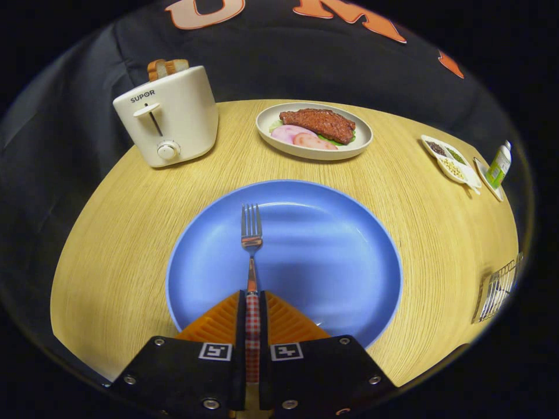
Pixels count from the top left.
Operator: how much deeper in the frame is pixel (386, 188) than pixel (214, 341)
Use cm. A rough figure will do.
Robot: About 17 centimeters
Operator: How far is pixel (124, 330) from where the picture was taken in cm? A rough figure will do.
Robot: About 11 centimeters
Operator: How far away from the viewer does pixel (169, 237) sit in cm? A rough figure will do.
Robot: About 19 centimeters
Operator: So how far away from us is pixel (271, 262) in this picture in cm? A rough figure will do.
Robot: About 17 centimeters
